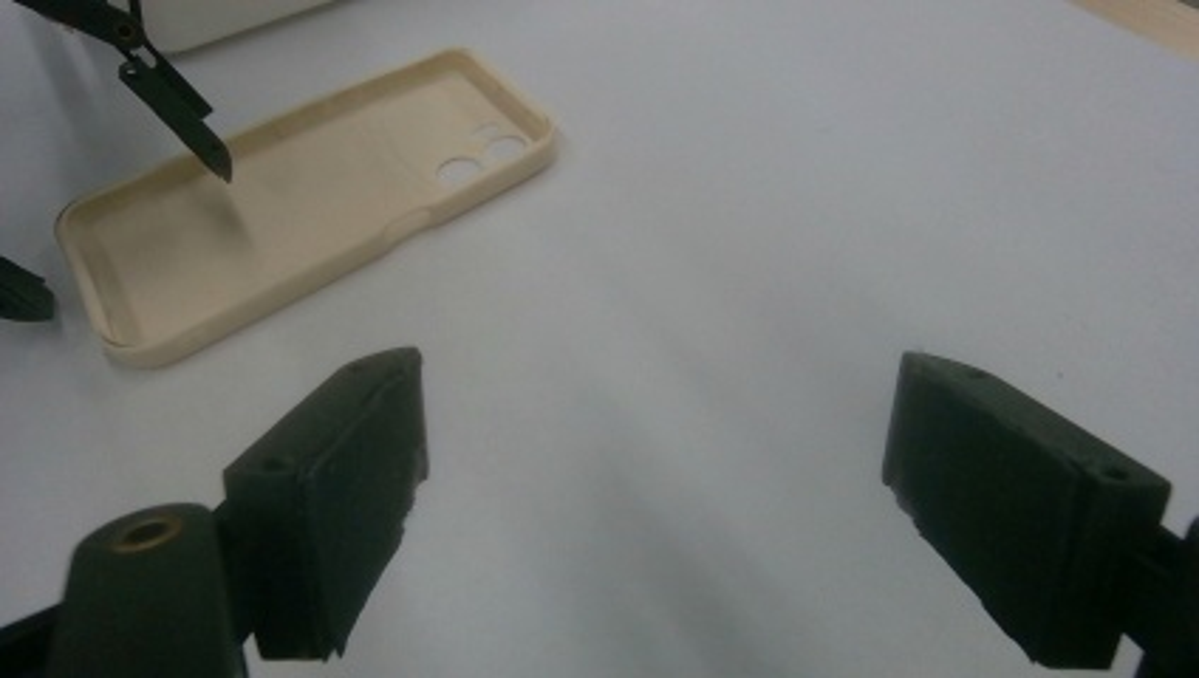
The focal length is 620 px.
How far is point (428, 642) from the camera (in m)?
0.151
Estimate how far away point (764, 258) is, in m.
0.216
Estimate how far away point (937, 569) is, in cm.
15.9
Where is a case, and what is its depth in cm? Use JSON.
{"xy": [298, 193], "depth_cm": 23.2}
